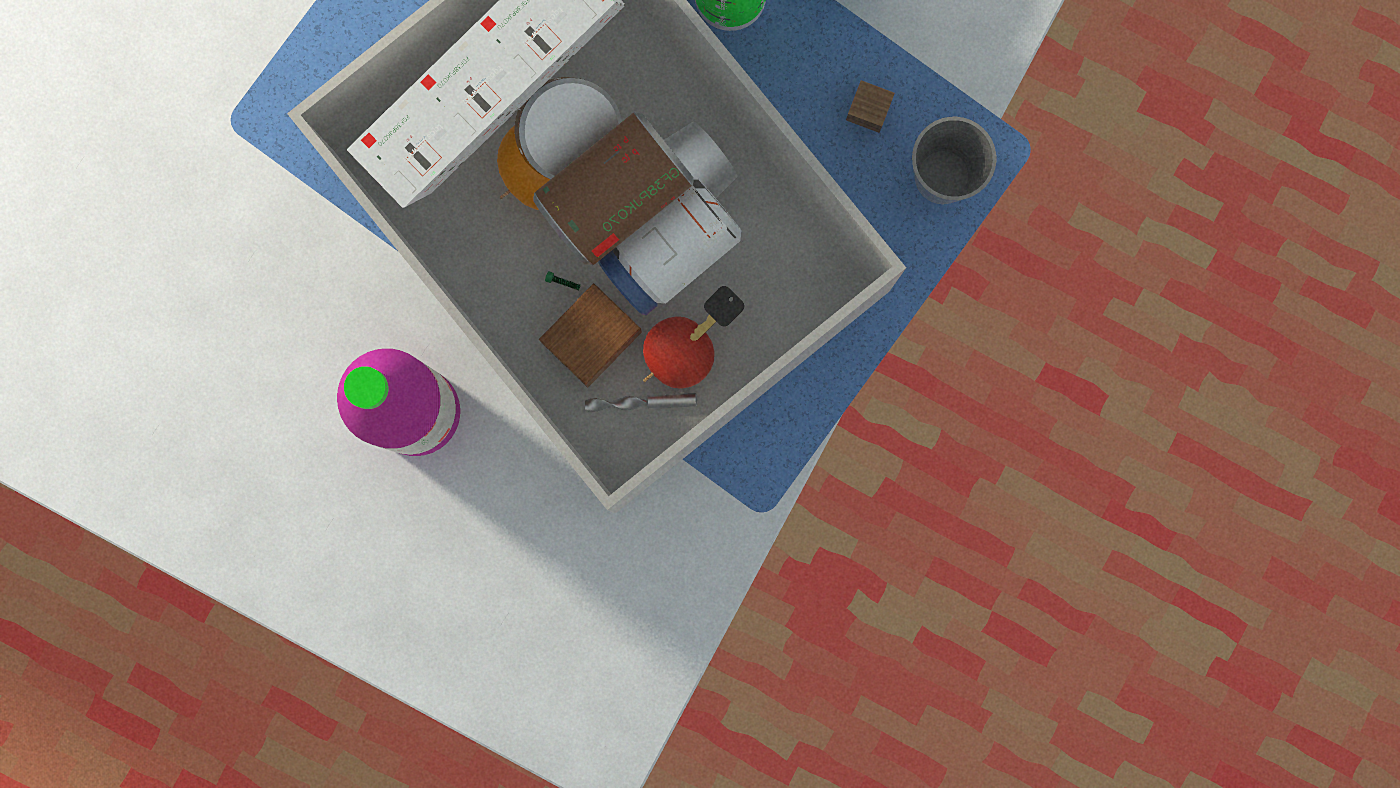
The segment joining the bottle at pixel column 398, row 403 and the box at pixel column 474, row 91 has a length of 24 centimetres.
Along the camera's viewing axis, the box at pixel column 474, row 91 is 173 centimetres out.
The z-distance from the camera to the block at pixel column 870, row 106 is 198 centimetres.
